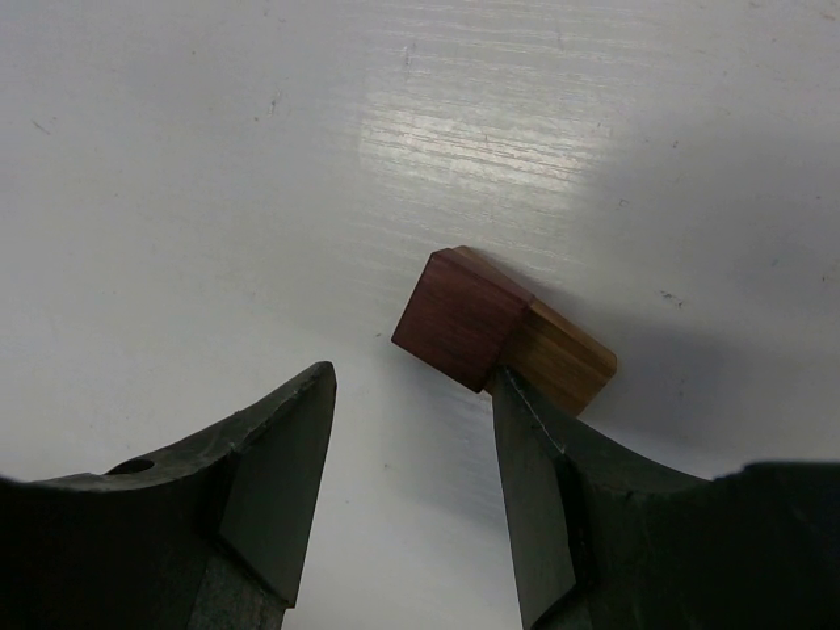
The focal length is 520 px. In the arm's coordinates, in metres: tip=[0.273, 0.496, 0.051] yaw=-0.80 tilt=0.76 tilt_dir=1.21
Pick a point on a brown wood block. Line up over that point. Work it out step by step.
Brown wood block: at (470, 320)
Where the gripper would land: (445, 353)
Gap right in the picture ~ 0.017 m
Gap up in the picture ~ 0.018 m
Picture right, in the arm's axes = (cos(yaw), sin(yaw)) = (cos(-0.80), sin(-0.80)) = (0.697, -0.717)
Picture up, in the arm's axes = (-sin(yaw), cos(yaw)) = (0.717, 0.697)
Move = gap right * picture right + gap up * picture up = 0.017 * (0.697, -0.717) + 0.018 * (0.717, 0.697) = (0.025, 0.000) m
New position = tip + move = (0.273, 0.496) + (0.025, 0.000) = (0.298, 0.496) m
Length of the move = sqrt(0.025**2 + 0.000**2) = 0.025 m
Lined up to begin with (within 0.02 m)? 0.025 >= 0.02, so no
